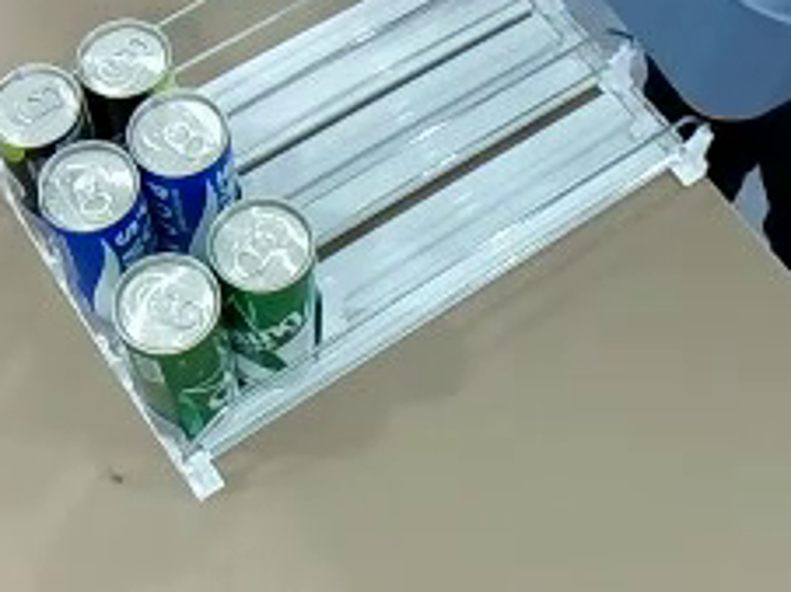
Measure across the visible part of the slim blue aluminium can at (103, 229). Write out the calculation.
Actual span ≈ 4.3 cm
Edge pixels: (62, 239), (147, 219)
Apparent span = √((147 − 62)² + (239 − 219)²) = 87 px
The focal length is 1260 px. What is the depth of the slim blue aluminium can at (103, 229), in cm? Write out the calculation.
Depth = focal length × actual span / apparent span = 1260 × 4.3 / 87 = 62.3 cm
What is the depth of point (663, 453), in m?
0.718
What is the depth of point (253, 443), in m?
0.702
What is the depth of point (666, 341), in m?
0.746
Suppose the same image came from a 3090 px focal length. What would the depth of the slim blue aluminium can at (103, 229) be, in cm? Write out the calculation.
Depth = focal length × actual span / apparent span = 3090 × 4.3 / 87 = 152.7 cm
